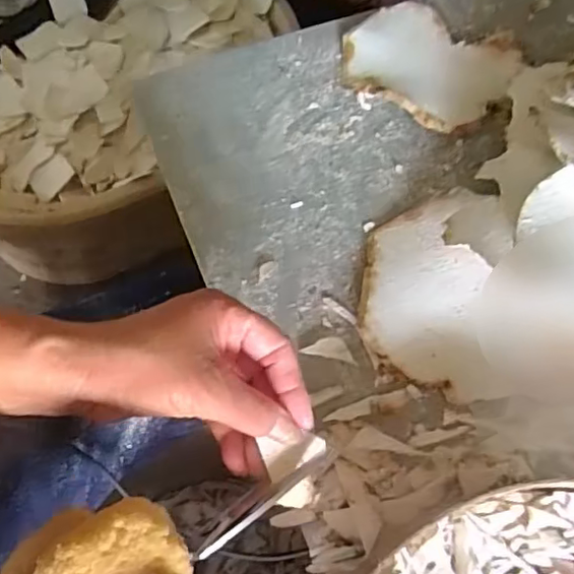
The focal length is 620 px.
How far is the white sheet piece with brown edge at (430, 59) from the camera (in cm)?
48.1
